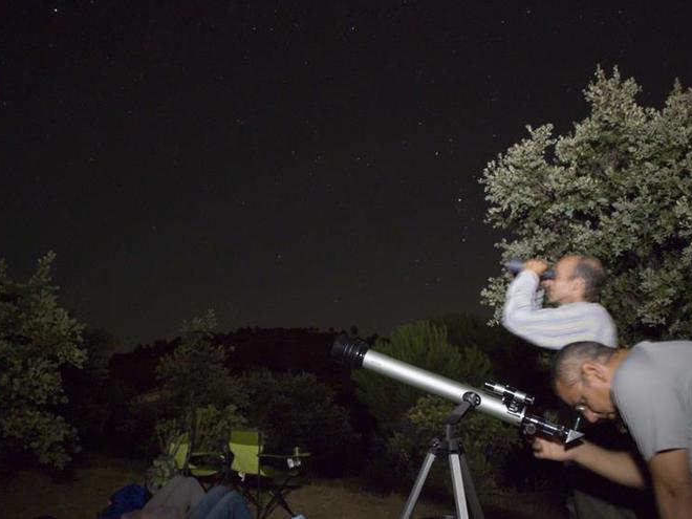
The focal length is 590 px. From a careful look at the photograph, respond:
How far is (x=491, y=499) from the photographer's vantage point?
1003 cm

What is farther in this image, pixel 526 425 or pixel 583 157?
pixel 583 157

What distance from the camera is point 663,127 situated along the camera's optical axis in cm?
681

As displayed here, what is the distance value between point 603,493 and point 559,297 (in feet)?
3.00

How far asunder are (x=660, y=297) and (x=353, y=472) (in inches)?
488

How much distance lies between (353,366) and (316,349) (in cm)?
3745

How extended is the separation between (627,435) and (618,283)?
4049 mm

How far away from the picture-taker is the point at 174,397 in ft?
43.9

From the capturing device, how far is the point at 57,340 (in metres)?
8.52

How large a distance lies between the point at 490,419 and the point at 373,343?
801cm

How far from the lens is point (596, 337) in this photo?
2869 millimetres

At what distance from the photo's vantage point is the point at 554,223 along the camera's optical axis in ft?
24.7

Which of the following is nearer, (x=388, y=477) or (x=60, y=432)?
(x=60, y=432)

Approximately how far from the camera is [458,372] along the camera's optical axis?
13557 millimetres

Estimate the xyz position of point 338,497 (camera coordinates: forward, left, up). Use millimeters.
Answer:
(9028, 125, -3612)

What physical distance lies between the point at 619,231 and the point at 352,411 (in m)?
21.8

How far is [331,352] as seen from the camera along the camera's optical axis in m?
2.89

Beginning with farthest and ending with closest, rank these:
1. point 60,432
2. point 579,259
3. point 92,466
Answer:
point 92,466 > point 60,432 > point 579,259

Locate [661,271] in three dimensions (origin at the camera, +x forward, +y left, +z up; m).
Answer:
(6.64, -3.41, -0.13)

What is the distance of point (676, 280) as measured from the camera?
6.61 meters

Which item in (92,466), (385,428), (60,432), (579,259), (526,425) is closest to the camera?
(526,425)

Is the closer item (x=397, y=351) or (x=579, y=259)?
(x=579, y=259)

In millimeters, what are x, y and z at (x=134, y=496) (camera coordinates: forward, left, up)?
(4452, 1609, -1804)
